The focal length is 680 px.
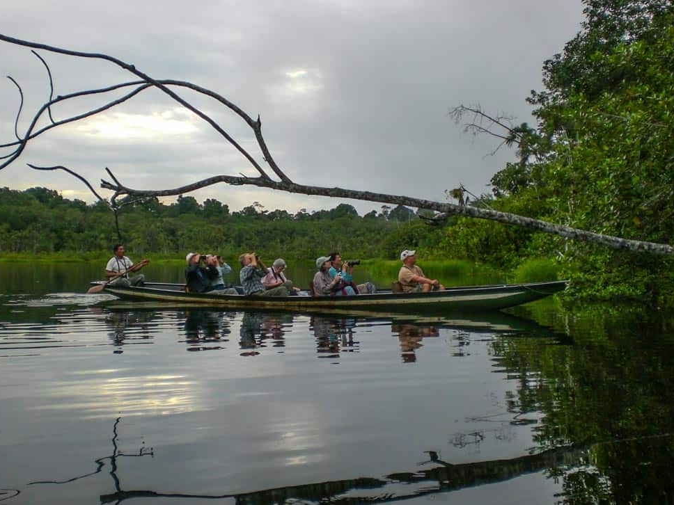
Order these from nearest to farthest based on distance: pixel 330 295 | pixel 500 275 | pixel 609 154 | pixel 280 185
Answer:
pixel 280 185, pixel 609 154, pixel 330 295, pixel 500 275

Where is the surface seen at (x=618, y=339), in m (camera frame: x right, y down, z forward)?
(4.17, 1.28, 10.20)

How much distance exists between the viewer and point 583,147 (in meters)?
12.0

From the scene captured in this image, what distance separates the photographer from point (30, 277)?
3428 centimetres

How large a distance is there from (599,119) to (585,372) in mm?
4249

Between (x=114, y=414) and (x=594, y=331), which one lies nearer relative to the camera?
(x=114, y=414)

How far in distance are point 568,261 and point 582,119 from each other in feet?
8.14

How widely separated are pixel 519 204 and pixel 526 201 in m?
0.65

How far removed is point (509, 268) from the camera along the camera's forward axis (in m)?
29.6

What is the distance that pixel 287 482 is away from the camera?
4098 mm

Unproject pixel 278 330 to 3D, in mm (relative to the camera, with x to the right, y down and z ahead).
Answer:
(-1051, 1385, 12205)

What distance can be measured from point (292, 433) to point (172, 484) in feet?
4.14

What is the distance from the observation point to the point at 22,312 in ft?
48.9

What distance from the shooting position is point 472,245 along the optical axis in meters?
30.8

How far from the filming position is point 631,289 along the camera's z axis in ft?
39.4

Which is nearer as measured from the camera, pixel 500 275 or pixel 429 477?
pixel 429 477

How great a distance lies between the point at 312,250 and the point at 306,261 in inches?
122

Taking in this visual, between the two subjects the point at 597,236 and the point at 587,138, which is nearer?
the point at 597,236

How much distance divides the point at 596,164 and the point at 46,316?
11033mm

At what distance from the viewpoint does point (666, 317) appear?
41.7 feet

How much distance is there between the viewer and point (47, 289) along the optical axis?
23.5 m

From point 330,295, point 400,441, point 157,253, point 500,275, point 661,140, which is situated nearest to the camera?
point 400,441

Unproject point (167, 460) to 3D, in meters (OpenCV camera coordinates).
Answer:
(-1.12, 1.37, 4.50)
